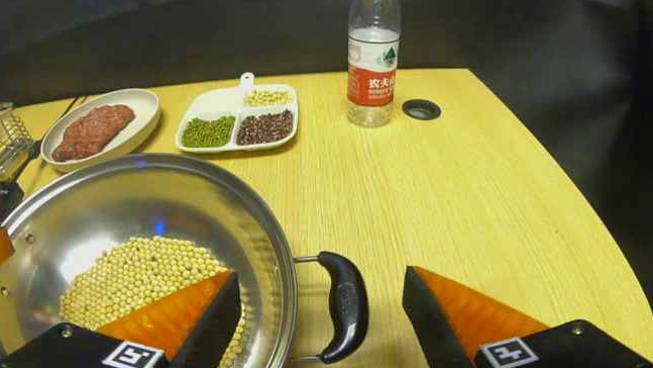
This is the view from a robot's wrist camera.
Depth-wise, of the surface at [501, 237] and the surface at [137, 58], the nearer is the surface at [501, 237].
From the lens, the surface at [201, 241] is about 254 mm away.
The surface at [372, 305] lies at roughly 227 mm from the camera.
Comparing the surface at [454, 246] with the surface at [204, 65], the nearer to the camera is the surface at [454, 246].
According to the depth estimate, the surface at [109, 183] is 256 mm from the camera.
